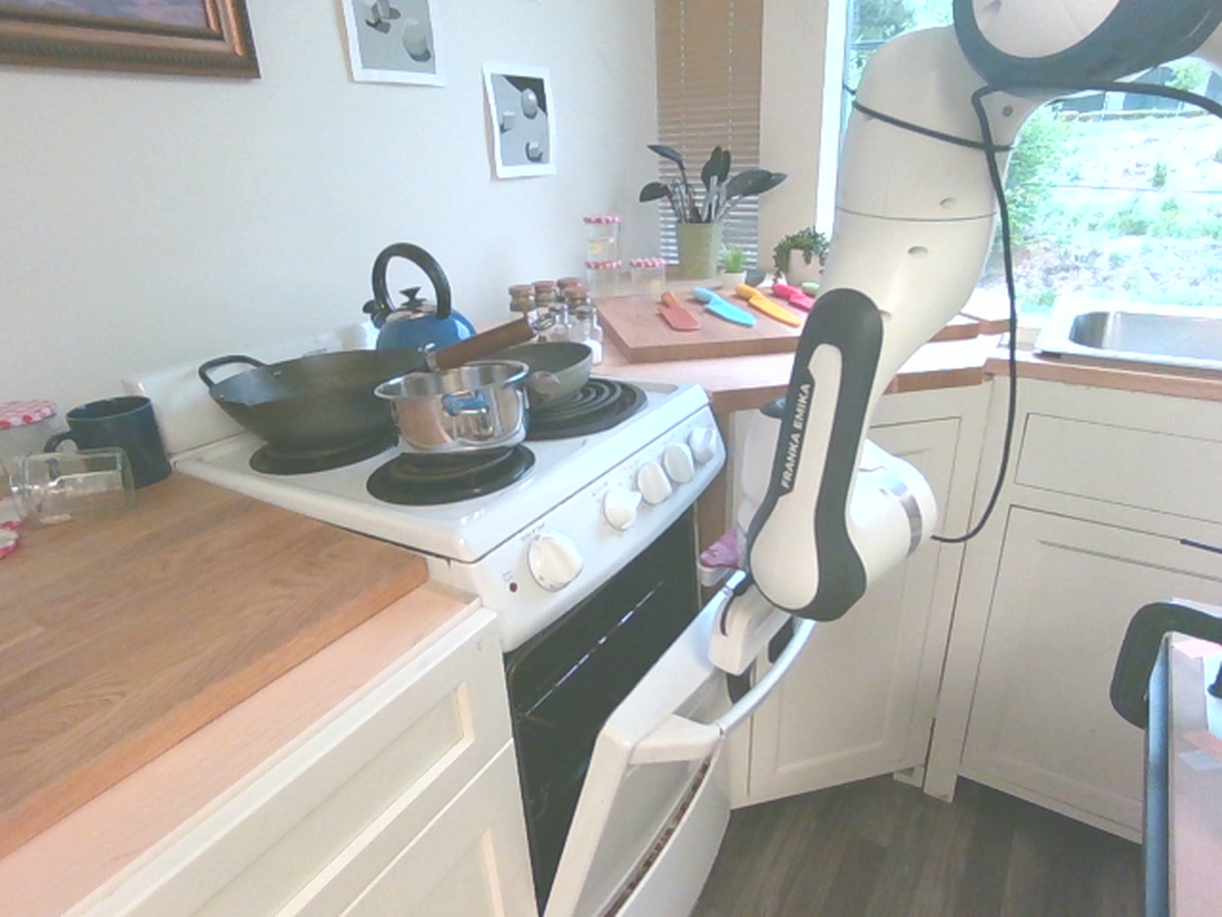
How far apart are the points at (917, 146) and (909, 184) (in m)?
0.023
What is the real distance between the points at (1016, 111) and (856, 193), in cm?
10.3
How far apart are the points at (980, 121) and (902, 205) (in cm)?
6.3
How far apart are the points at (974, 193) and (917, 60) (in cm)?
9.0
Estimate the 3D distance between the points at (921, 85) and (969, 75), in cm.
2.7
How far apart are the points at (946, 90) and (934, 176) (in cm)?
4.9
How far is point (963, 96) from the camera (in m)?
0.460
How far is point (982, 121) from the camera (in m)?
0.465
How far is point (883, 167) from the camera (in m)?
0.492
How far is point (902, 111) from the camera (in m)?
0.475
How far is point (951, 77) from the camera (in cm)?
45.8
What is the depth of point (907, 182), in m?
0.485
